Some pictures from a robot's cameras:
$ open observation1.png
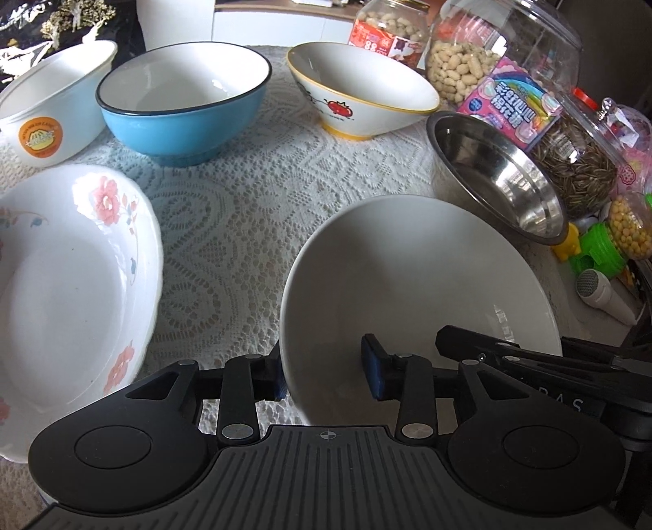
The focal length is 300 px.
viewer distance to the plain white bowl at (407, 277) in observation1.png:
7.0 inches
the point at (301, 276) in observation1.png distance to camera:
4.9 inches
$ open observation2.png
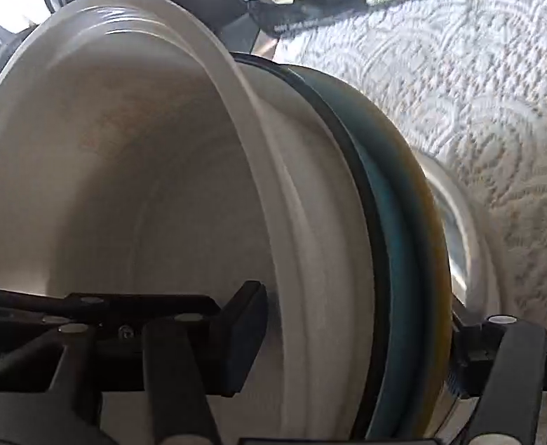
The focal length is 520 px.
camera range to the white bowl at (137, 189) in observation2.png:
6.5 inches
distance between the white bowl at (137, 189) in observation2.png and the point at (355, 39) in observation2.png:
13.1 inches
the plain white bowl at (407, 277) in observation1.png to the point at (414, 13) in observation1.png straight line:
16.5 inches
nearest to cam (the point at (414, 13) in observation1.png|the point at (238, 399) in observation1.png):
the point at (238, 399) in observation1.png
